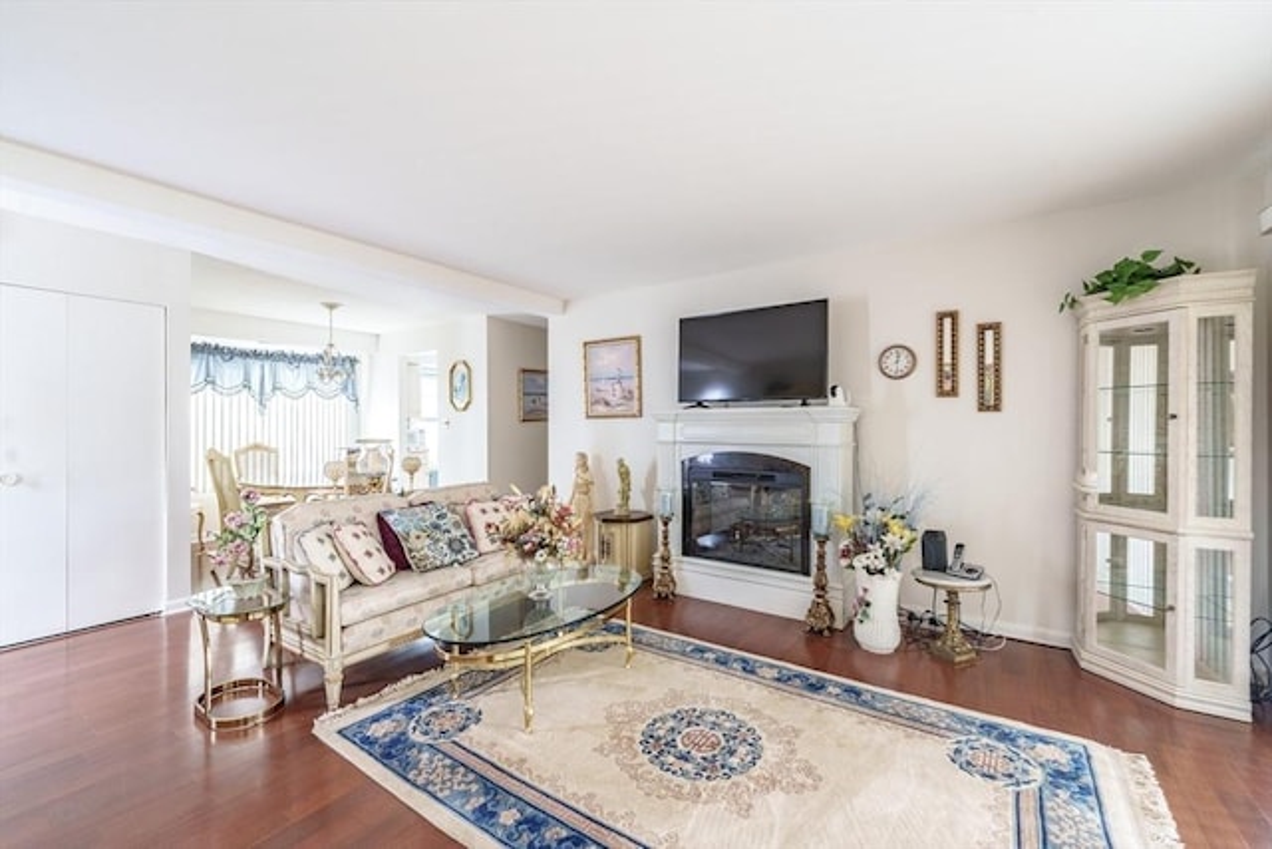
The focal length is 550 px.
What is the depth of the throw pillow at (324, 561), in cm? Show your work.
Opposite edges: (314, 526), (340, 590)
Actual span: about 34.9 cm
Span in the image = sqrt((340 - 314)^2 + (590 - 526)^2) = 69 px
Distance = focal length * actual span / span in the image = 550 * 34.9 / 69 = 278.2 cm
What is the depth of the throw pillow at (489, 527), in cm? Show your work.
Opposite edges: (484, 501), (484, 554)
Actual span: about 34.7 cm
Span in the image = 554 - 501 = 53 px
Distance = focal length * actual span / span in the image = 550 * 34.7 / 53 = 360.1 cm
